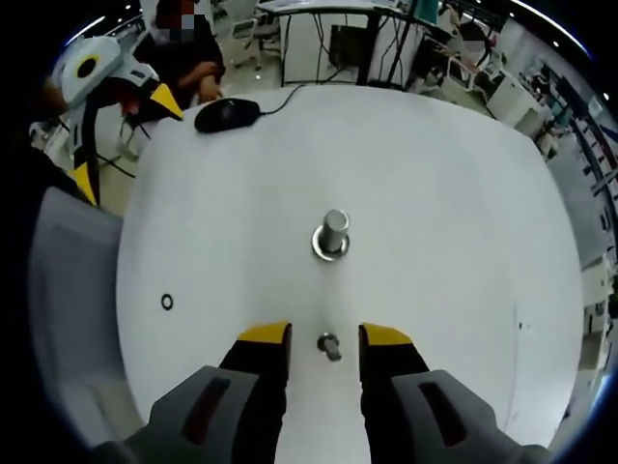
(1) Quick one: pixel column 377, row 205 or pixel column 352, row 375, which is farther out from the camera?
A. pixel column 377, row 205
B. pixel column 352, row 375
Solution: A
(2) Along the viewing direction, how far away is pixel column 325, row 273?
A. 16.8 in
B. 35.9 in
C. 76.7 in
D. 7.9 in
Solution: D
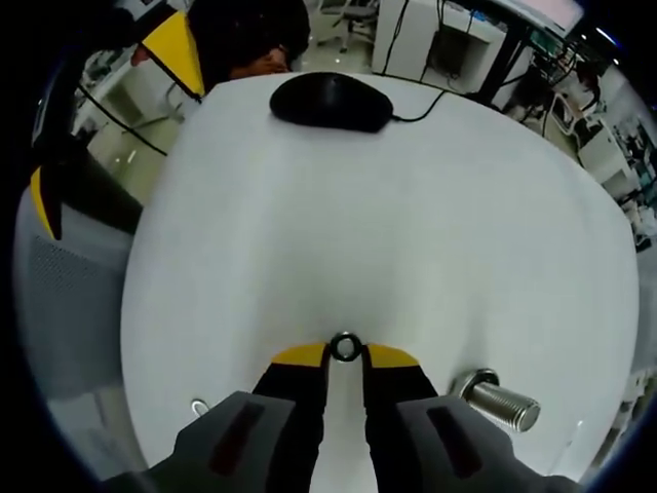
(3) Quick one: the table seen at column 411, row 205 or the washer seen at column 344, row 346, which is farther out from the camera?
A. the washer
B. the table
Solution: B
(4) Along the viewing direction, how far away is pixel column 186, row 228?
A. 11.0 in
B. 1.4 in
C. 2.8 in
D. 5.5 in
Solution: D
